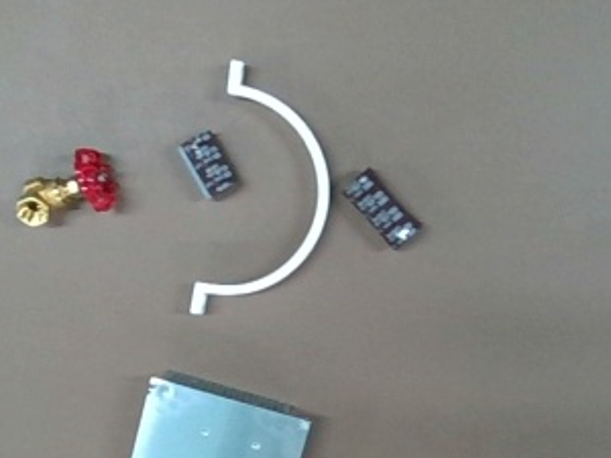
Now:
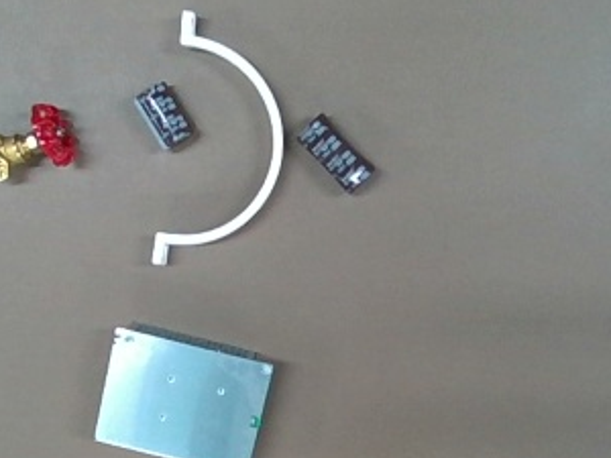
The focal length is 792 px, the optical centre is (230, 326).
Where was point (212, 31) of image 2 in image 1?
[261, 81]
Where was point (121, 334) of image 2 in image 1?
[155, 384]
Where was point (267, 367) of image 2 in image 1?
[304, 422]
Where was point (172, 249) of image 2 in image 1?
[210, 298]
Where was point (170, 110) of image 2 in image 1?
[214, 160]
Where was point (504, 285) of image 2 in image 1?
[548, 347]
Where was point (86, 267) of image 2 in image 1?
[122, 313]
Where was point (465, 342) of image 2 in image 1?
[506, 404]
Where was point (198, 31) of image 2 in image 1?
[246, 80]
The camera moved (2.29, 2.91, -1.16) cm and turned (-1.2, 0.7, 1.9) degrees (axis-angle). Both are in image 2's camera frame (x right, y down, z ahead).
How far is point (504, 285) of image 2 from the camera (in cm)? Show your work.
Same point in image 1: (548, 347)
Lens distortion: small
Corrected for the turn = (548, 347) rotated by (1.2, -0.7, -1.9) degrees = (537, 320)
Parallax in y = 320 - 285 = 35 px
Pixels from centre = 320 - 326 = -6 px
Depth = (focal length * move down - pixels from centre * move ahead) / parallax = (792 * 2.91 - (-6) * (-1.16)) / 35 = (2304.72 - 6.96) / 35 = 2297.76 / 35 = 65.7 cm
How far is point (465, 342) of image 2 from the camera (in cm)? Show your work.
Same point in image 1: (506, 404)
Lens distortion: small
Corrected for the turn = (506, 404) rotated by (1.2, -0.7, -1.9) degrees = (497, 378)
Parallax in y = 378 - 342 = 36 px
Pixels from centre = 378 - 326 = 52 px
Depth = (focal length * move down - pixels from centre * move ahead) / parallax = (792 * 2.91 - 52 * (-1.16)) / 36 = (2304.72 - (-60.32)) / 36 = 2365.04 / 36 = 65.7 cm
